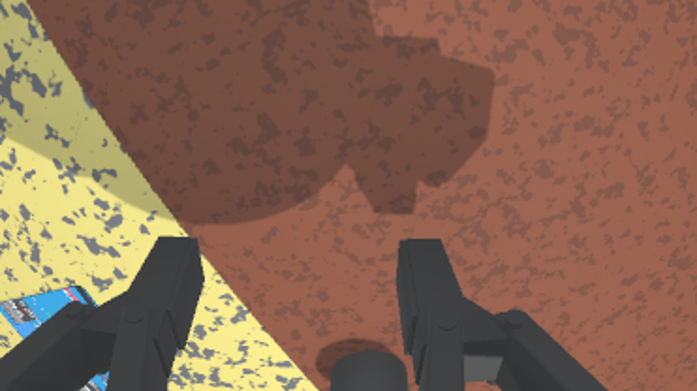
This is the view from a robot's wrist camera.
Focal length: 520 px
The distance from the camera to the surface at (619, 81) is 5.1 inches.
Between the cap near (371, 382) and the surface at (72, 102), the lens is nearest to the surface at (72, 102).
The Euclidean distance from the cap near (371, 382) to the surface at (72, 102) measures 5.2 inches.
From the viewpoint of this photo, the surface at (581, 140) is 5.5 inches away.
